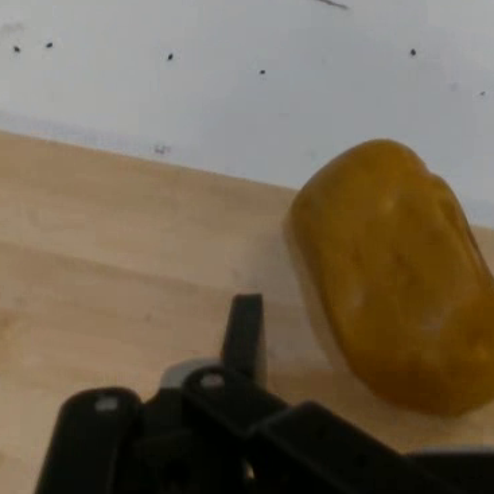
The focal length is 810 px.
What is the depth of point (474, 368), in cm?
24.8
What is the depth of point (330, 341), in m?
0.30
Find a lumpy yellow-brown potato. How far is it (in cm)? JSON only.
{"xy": [421, 322], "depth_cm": 24.7}
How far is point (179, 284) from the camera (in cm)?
31.3
